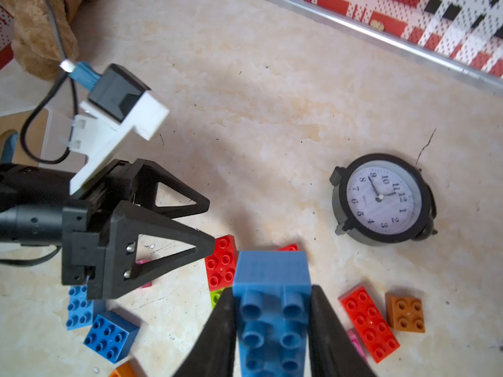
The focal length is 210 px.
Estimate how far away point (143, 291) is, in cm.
27.8
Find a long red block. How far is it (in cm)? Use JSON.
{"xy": [373, 330], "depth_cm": 22.6}
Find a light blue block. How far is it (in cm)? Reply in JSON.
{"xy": [84, 309], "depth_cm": 25.8}
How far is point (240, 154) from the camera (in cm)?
32.8
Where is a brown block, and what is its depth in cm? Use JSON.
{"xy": [405, 308], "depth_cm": 22.8}
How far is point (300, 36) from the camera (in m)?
0.393
